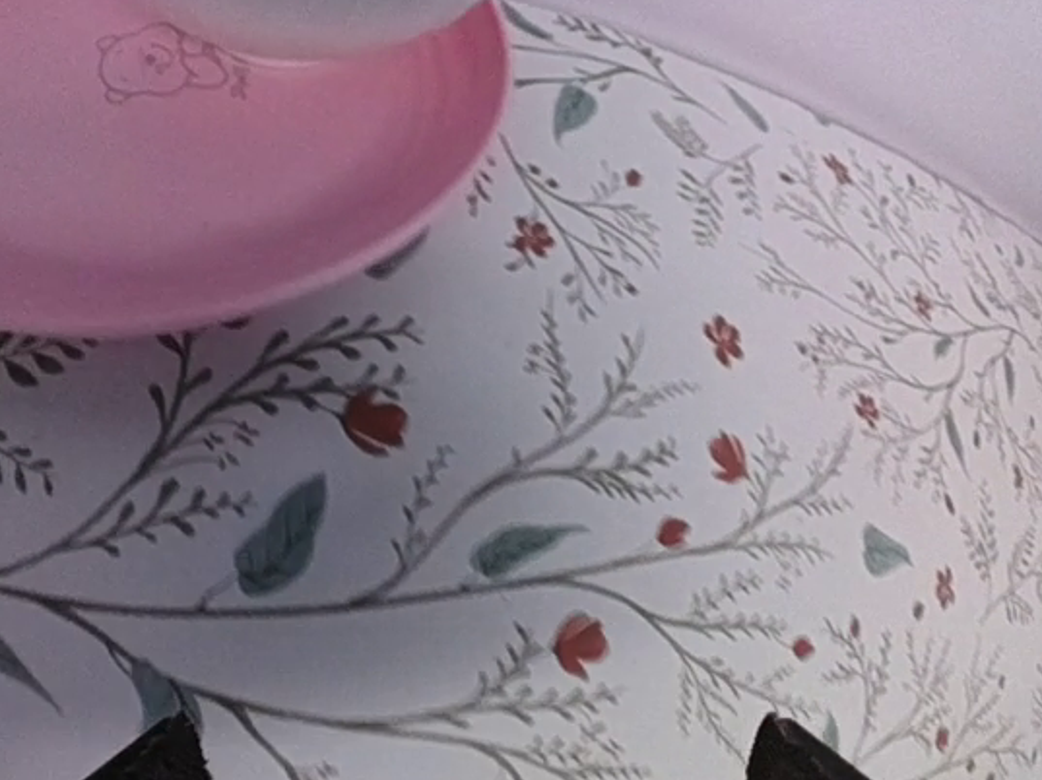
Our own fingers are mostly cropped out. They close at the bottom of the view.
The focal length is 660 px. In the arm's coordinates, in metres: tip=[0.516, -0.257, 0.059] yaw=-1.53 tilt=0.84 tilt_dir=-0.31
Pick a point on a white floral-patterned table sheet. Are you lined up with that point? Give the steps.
White floral-patterned table sheet: at (707, 433)
Spot straight below the gripper: (401, 727)
Offset right in the image ≈ 0.090 m
Offset up in the image ≈ 0.078 m
Image right, in the arm's axes = (cos(yaw), sin(yaw)) = (cos(-1.53), sin(-1.53)) = (0.041, -0.999)
Image up, in the arm's axes = (-sin(yaw), cos(yaw)) = (0.999, 0.041)
Move = offset right × image right + offset up × image up = 0.090 × (0.041, -0.999) + 0.078 × (0.999, 0.041) = (0.082, -0.087) m
Goal = tip + move = (0.516, -0.257) + (0.082, -0.087) = (0.598, -0.344) m
Distance to move = √(0.082² + (-0.087)²) = 0.120 m
Lined up (within 0.02 m)? 0.120 ≥ 0.02, so no
